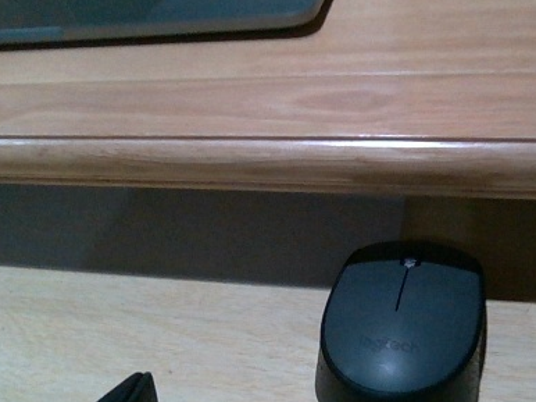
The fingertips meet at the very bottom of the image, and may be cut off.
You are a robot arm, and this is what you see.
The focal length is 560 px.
How far back from the lens is the mouse at x=402, y=341? Tell me briefly.
The depth is 19.1 centimetres.
how much left or right till im lined up with the mouse at x=402, y=341
Tell me briefly.
2.0 centimetres right, approximately.
